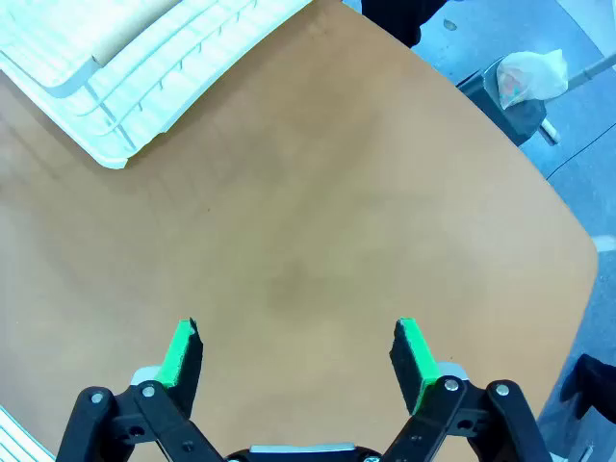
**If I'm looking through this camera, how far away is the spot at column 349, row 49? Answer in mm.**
339 mm

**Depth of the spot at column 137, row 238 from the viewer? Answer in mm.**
281 mm

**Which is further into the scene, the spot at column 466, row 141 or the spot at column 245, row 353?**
the spot at column 466, row 141

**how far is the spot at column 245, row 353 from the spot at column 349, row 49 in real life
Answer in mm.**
324 mm

